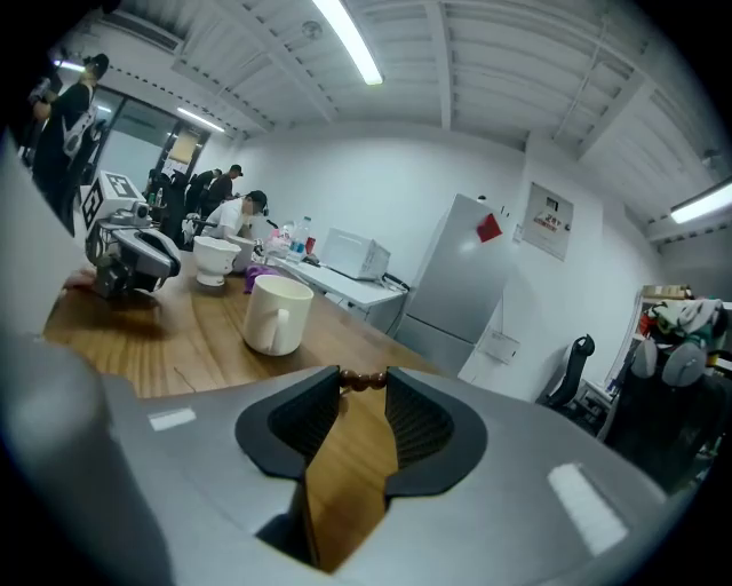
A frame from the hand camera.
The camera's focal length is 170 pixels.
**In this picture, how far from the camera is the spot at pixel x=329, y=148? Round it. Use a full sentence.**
Seen from the camera, the spot at pixel x=329, y=148 lies at a depth of 1.9m.

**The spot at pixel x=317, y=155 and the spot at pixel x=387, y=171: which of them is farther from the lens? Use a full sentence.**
Of the spot at pixel x=317, y=155 and the spot at pixel x=387, y=171, the one farther from the camera is the spot at pixel x=317, y=155.

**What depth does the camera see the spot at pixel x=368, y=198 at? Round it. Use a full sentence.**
The distance from the camera to the spot at pixel x=368, y=198 is 1.7m.

